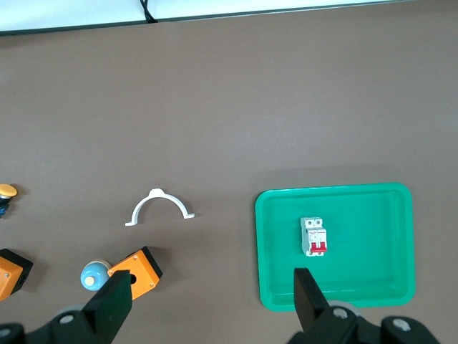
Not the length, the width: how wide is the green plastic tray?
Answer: about 33.2 cm
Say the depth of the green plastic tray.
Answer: about 61.1 cm
